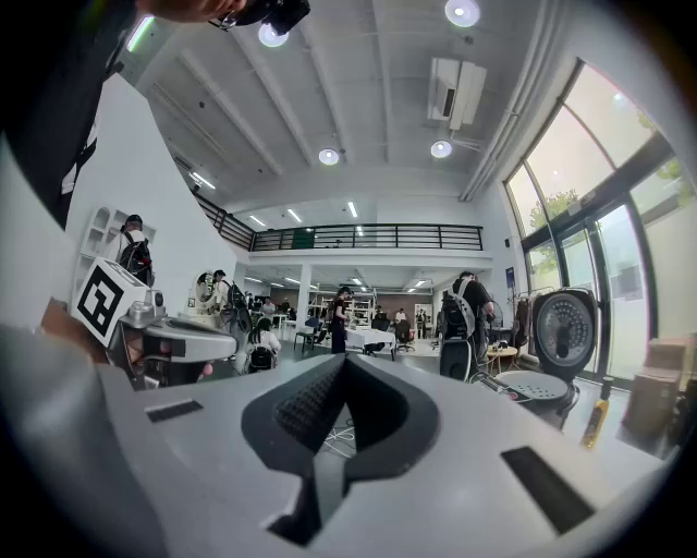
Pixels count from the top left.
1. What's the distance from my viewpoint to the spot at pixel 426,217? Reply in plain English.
Somewhere near 15.2 feet.
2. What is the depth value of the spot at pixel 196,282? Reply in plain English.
I'd say 7.8 feet.
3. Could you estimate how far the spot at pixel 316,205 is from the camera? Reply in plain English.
Close to 20.8 feet.
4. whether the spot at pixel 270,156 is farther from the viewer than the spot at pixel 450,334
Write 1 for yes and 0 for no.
1
